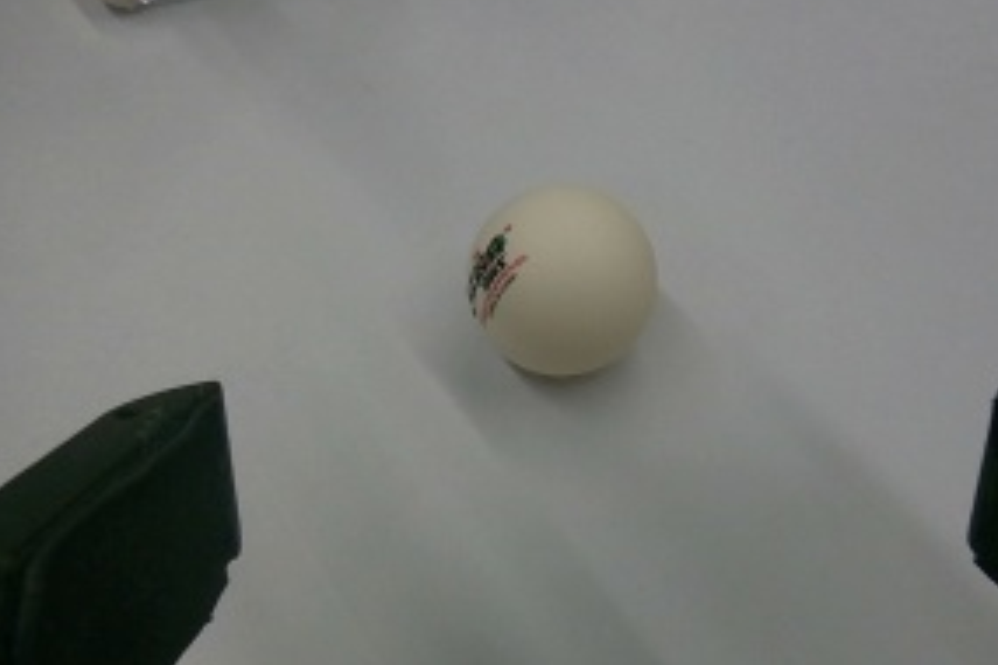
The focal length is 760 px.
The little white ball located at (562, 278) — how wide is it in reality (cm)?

3.7 cm

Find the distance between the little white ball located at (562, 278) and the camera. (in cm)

14.3 cm

